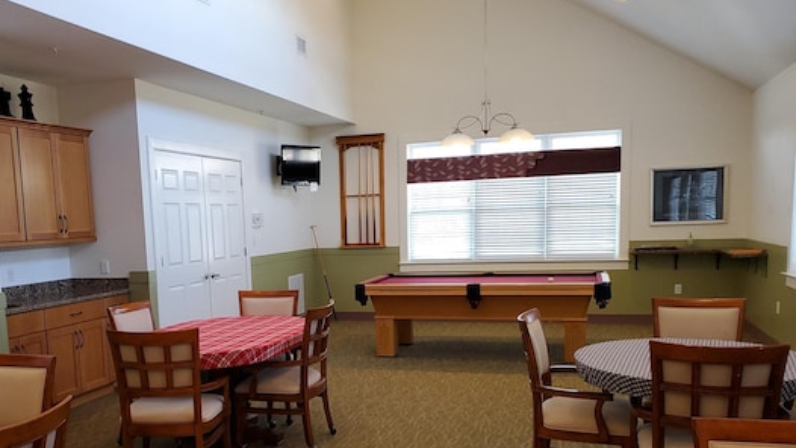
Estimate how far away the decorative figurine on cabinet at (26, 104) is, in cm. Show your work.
Endpoints: (23, 84), (28, 120)
Actual size ≈ 30.8 cm
Apparent size = sqrt((28 - 23)^2 + (120 - 84)^2) = 36 px
Focal length ≈ 700 px
Depth = focal length * actual size / apparent size = 700 * 30.8 / 36 = 598.9 cm
